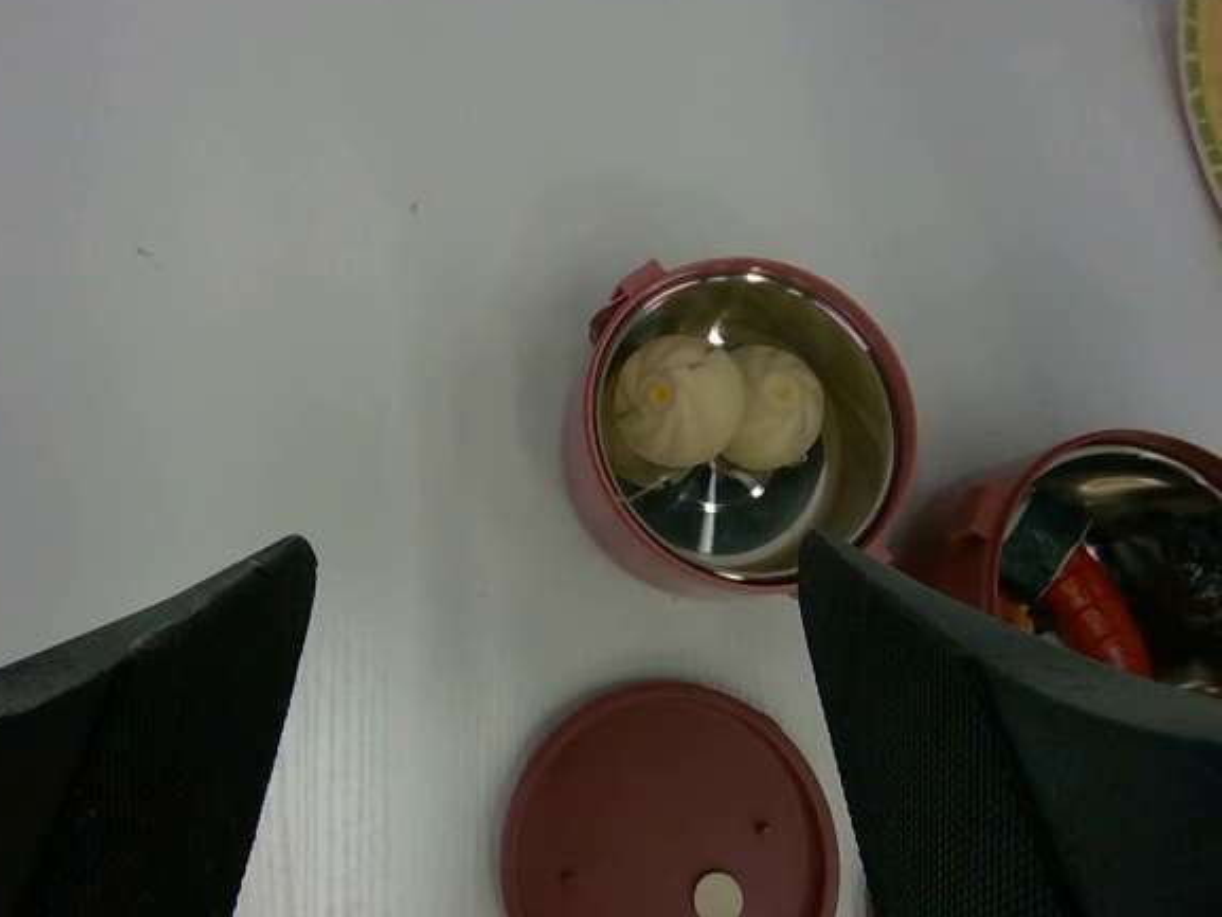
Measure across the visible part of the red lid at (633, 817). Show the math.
Real size ≈ 14.2 cm
Edge pixels: (507, 817), (831, 817)
Size in pixels = 831 - 507 = 324 px
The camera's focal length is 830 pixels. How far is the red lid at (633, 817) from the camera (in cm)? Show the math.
Depth = focal length × real size / size in pixels = 830 × 14.2 / 324 = 36.4 cm
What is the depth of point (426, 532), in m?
0.38
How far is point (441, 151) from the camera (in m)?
0.42
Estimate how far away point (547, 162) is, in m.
0.43
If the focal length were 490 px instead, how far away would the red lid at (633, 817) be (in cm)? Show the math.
Depth = focal length × real size / size in pixels = 490 × 14.2 / 324 = 21.5 cm
